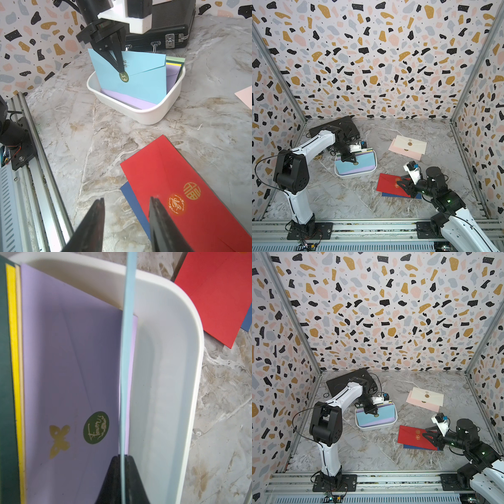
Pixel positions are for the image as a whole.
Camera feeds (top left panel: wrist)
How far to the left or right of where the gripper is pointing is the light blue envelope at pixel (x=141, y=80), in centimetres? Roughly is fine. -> Right by 3 cm.
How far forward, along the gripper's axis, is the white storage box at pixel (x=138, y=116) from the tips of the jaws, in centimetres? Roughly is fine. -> Approx. 21 cm.
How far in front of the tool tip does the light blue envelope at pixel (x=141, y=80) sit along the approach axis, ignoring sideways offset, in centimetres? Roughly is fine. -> Approx. 26 cm.
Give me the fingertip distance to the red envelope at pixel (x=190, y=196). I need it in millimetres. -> Approx. 177 mm.
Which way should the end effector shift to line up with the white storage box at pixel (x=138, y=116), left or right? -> Right.
